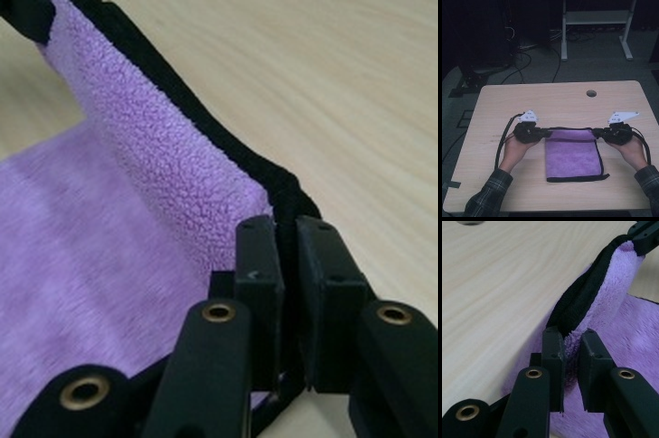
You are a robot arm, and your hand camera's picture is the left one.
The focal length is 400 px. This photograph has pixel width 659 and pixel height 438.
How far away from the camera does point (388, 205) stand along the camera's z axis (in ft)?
0.681

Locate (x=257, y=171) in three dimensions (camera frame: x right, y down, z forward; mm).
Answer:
(10, -12, 104)

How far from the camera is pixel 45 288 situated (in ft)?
0.612

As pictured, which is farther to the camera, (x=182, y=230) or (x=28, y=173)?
(x=28, y=173)

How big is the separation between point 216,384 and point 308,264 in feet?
0.121

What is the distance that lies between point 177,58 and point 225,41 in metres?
0.043

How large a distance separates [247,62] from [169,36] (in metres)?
0.078

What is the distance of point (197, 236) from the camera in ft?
0.399

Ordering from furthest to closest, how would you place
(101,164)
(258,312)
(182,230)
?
(101,164) → (182,230) → (258,312)

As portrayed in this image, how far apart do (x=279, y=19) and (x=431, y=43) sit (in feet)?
0.406

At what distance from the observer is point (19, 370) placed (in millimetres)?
164

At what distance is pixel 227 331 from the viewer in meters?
0.065

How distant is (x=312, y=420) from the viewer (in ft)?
0.476

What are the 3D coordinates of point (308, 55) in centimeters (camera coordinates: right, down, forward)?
(6.9, -12.5, 30.2)

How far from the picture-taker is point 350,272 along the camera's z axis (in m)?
0.075

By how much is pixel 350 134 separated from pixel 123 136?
15.1 centimetres

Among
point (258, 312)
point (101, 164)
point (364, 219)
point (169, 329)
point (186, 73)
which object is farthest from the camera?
point (186, 73)

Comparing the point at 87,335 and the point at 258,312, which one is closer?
the point at 258,312

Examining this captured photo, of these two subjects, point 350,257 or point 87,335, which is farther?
point 87,335

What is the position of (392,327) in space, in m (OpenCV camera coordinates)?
(0.029, 0.018, 0.064)

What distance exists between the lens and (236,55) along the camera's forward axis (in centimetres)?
31.0

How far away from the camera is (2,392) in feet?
0.522

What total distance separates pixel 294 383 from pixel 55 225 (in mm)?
139
